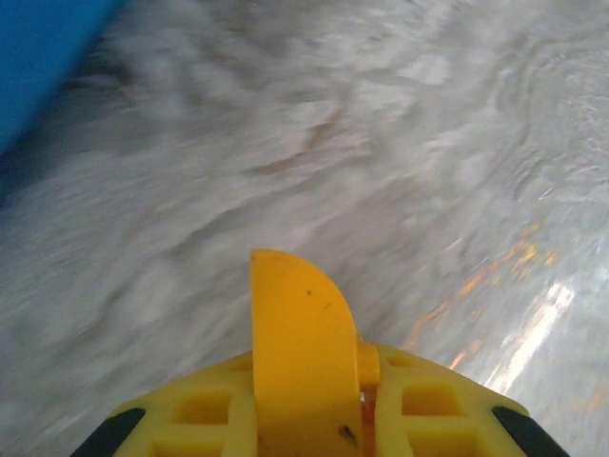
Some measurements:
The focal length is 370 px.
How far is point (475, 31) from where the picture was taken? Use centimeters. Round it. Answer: 13 cm
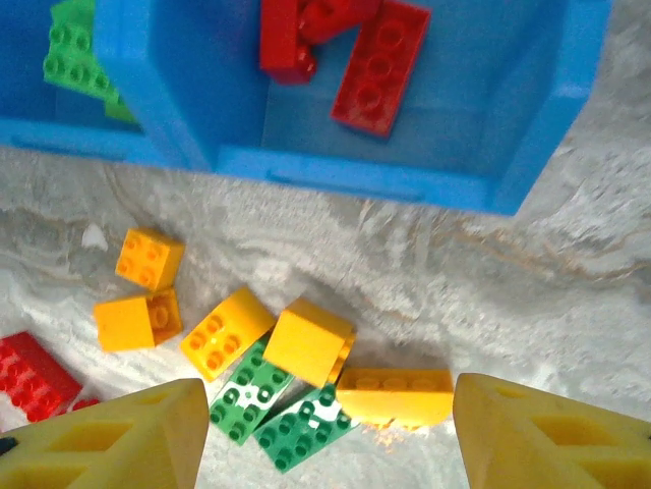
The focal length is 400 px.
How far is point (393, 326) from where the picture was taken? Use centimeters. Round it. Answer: 24 cm
